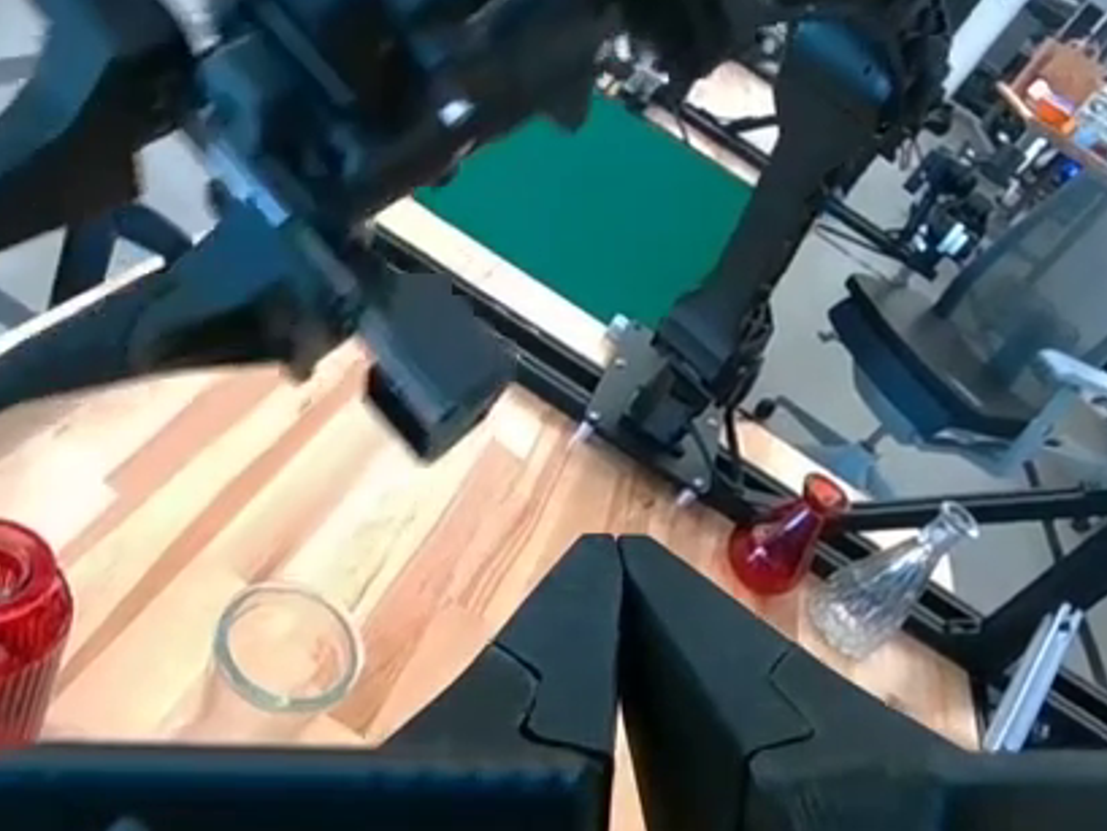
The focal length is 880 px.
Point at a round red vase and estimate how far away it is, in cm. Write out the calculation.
Pixel: (770, 550)
Edge pixels: (747, 586), (818, 474)
Apparent size = √((818 - 747)² + (586 - 474)²) = 133 px
Physical size ≈ 10.9 cm
Depth = focal length × physical size / apparent size = 880 × 10.9 / 133 = 72.1 cm
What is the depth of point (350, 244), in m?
0.22
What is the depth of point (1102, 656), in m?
2.81
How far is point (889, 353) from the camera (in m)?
2.29
